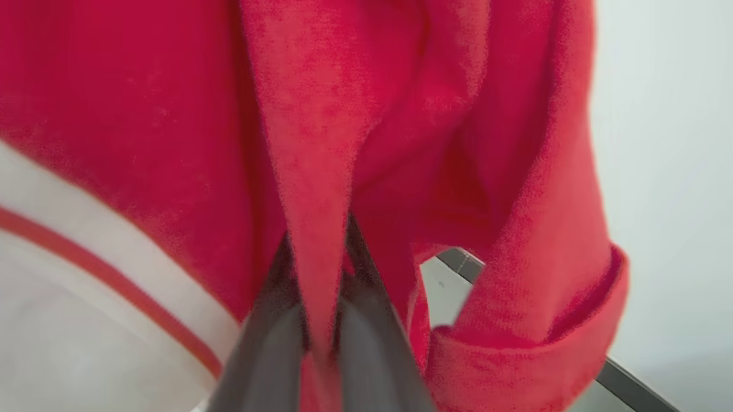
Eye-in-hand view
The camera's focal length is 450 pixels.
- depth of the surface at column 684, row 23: 40cm
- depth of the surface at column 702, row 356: 50cm
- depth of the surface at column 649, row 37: 42cm
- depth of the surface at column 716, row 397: 50cm
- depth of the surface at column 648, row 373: 55cm
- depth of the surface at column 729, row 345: 47cm
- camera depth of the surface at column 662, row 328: 51cm
